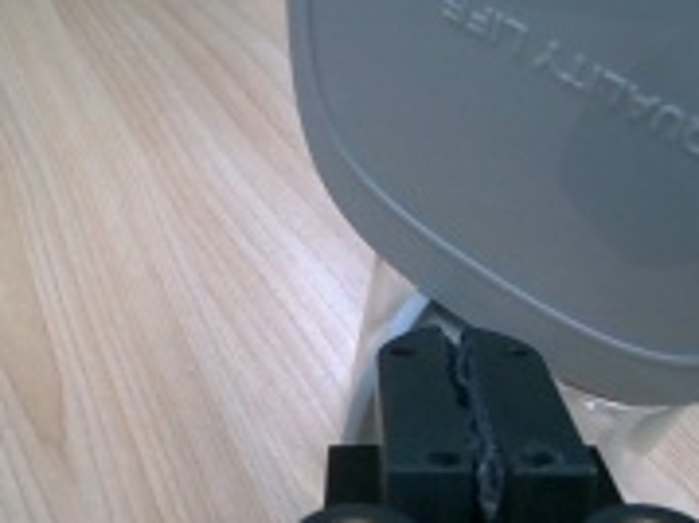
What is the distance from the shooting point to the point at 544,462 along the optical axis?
79mm

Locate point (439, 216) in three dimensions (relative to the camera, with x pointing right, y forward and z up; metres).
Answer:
(0.013, 0.123, 0.006)

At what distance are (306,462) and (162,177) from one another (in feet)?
0.348

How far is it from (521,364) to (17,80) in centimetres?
24.0

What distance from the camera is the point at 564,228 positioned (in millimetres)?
113

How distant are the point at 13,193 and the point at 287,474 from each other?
0.121 m

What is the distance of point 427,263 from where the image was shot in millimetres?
110

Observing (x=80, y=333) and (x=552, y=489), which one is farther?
(x=80, y=333)

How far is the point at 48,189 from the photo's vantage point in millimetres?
260

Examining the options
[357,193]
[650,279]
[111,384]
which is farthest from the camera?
[111,384]

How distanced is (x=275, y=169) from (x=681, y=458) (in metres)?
0.149

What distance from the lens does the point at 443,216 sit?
0.123 meters

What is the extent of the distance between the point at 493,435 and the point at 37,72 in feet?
0.829

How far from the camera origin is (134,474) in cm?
20.5

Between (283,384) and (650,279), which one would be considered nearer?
(650,279)

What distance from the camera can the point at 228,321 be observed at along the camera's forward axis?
23.6cm

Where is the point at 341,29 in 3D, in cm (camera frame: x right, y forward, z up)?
(-0.1, 11.6, 3.1)

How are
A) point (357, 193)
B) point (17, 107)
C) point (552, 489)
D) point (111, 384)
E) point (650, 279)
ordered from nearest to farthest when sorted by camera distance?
point (552, 489) → point (650, 279) → point (357, 193) → point (111, 384) → point (17, 107)

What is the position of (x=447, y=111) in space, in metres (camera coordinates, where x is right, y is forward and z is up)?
(0.013, 0.114, 0.020)

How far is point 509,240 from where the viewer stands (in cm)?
11.9

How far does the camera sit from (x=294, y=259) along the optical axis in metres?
0.253

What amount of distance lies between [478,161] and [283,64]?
20.5 cm
